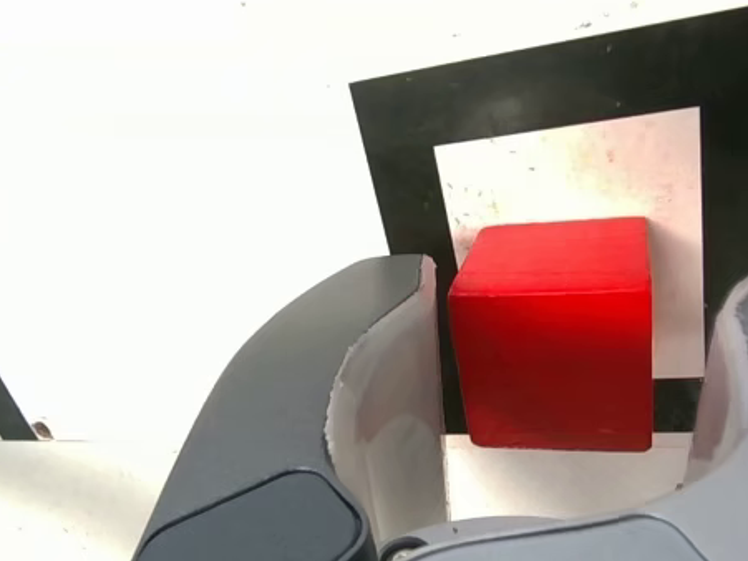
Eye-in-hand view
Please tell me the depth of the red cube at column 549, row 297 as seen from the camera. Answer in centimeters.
Approximately 12.4cm
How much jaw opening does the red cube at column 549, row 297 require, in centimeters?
Approximately 3.9cm
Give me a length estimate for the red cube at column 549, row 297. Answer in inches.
Approximately 2.1in
